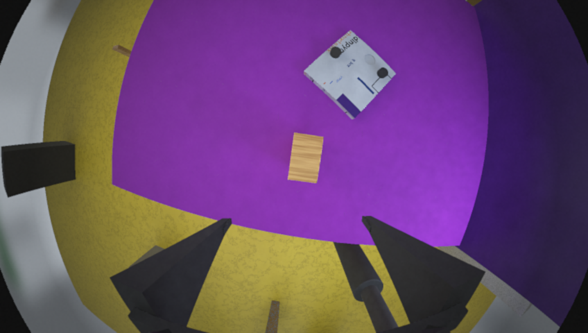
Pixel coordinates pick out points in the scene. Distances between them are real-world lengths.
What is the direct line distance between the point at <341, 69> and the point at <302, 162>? 24.0 cm
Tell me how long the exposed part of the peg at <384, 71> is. 1.5 cm
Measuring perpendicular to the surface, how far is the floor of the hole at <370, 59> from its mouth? 0.5 cm
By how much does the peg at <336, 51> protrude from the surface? 1.4 cm
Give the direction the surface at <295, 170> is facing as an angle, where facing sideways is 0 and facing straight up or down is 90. 90°
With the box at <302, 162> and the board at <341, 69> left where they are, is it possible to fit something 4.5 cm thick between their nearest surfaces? Yes
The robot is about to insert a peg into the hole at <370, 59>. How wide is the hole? 2.7 cm
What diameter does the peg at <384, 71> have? 2.1 cm
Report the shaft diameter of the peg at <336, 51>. 2.2 cm
